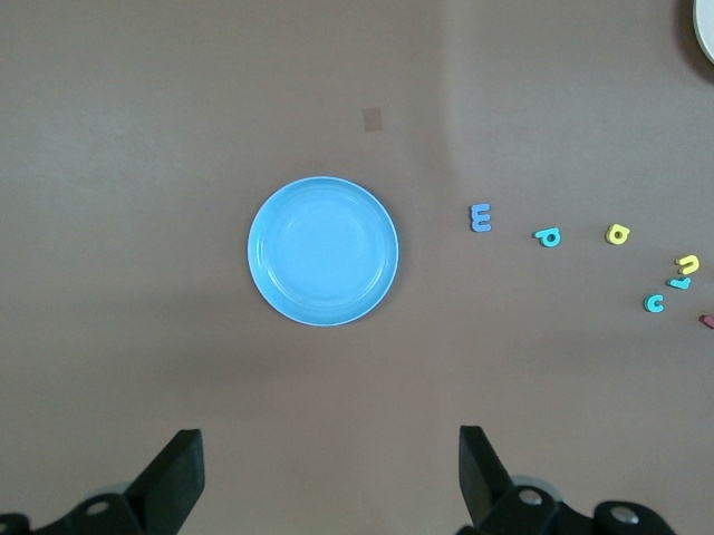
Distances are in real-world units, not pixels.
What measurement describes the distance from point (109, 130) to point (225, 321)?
0.976 feet

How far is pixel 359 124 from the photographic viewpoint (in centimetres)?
56.7

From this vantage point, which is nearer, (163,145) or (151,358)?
(163,145)

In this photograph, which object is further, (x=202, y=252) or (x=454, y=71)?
(x=202, y=252)

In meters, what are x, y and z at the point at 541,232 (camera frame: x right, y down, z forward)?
(0.245, -0.054, 0.583)

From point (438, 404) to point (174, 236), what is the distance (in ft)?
1.441

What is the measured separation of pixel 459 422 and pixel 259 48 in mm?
581

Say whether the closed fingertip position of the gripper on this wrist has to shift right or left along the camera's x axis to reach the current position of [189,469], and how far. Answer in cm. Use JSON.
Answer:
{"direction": "left", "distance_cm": 4.5}

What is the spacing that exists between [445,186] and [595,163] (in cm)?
20.1

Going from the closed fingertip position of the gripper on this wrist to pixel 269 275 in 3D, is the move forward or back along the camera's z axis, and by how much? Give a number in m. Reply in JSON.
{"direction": "forward", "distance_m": 0.422}

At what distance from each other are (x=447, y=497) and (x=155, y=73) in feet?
2.374

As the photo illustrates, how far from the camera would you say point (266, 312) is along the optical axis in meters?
0.604

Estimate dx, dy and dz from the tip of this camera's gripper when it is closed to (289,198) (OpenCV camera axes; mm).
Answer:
(-84, -160, 409)

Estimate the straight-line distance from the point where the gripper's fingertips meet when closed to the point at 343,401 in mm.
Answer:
474

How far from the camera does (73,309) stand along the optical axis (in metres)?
0.605

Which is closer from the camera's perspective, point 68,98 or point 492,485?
point 492,485

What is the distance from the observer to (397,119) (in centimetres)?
56.6

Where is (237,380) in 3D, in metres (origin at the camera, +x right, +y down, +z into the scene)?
(-0.177, 0.155, 0.619)

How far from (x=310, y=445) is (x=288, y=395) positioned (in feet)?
0.275

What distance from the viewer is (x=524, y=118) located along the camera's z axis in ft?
1.851

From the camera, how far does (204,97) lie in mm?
564

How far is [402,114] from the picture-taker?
0.565 metres

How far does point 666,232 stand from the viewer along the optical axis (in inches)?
22.99

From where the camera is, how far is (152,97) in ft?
1.850

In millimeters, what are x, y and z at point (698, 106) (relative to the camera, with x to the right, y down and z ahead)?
(442, -217, 560)
